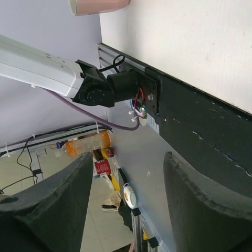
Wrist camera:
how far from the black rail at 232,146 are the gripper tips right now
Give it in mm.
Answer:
188 millimeters
